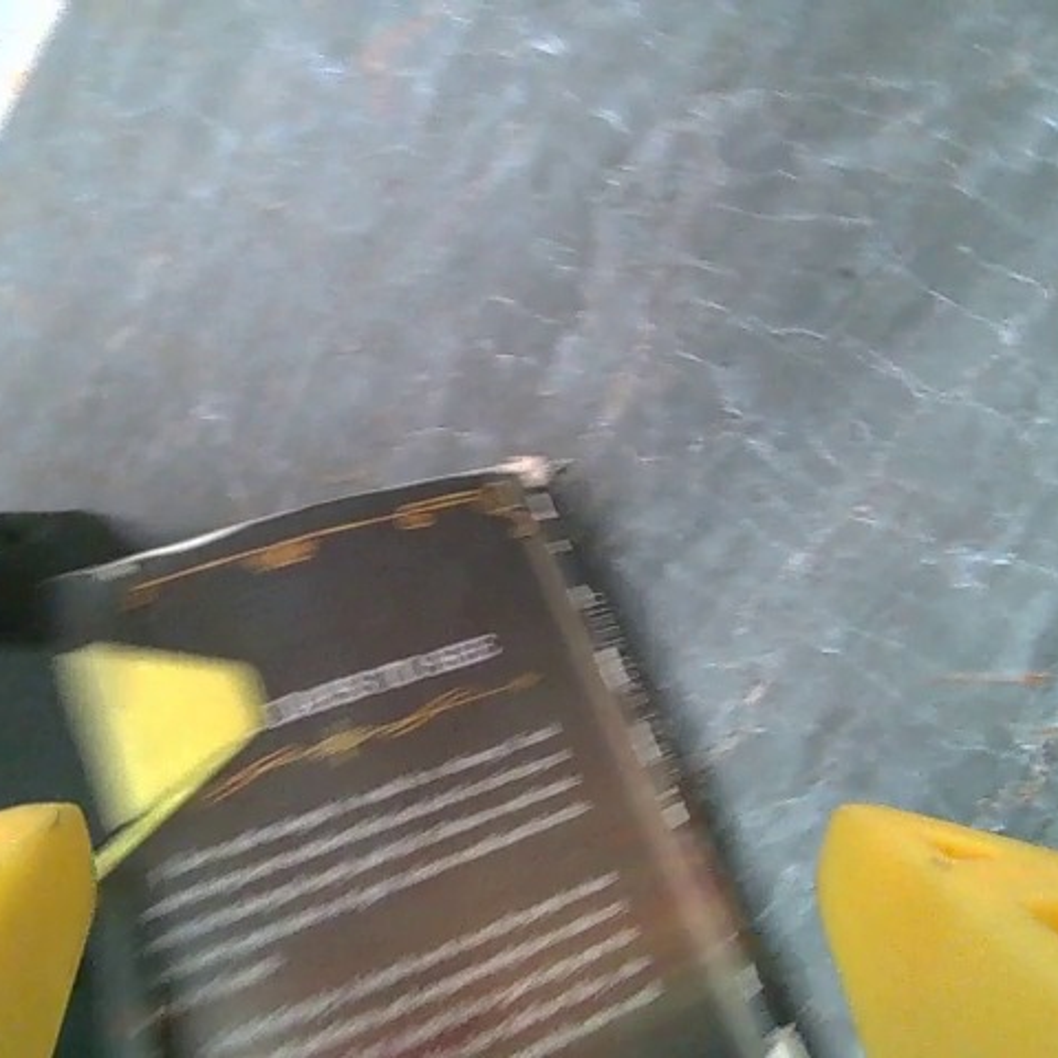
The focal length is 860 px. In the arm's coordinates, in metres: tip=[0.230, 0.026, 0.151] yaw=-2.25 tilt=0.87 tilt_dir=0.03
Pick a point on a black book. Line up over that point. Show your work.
Black book: pixel (400, 814)
Spot straight below the gripper: (812, 748)
Gap right in the picture ≈ -0.068 m
Gap up in the picture ≈ -0.013 m
Picture right, in the arm's axes = (cos(yaw), sin(yaw)) = (cos(-2.25), sin(-2.25)) = (-0.628, -0.778)
Picture up, in the arm's axes = (-sin(yaw), cos(yaw)) = (0.778, -0.628)
Move = gap right × picture right + gap up × picture up = -0.068 × (-0.628, -0.778) + (-0.013) × (0.778, -0.628) = (0.033, 0.061) m
Target = tip + move = (0.230, 0.026) + (0.033, 0.061) = (0.263, 0.087) m
Length of the move = √(0.033² + 0.061²) = 0.069 m
Already lined up (within 0.02 m)? 0.069 ≥ 0.02, so no
